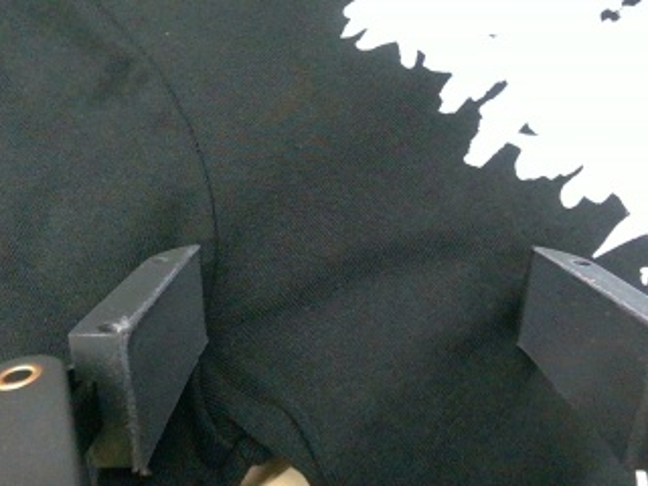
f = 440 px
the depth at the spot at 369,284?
Approximately 0.114 m.
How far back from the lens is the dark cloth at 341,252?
Close to 0.111 m.
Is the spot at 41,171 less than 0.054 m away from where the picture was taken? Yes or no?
No.
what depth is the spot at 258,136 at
Estimated at 0.124 m.
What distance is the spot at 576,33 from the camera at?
Roughly 0.136 m.
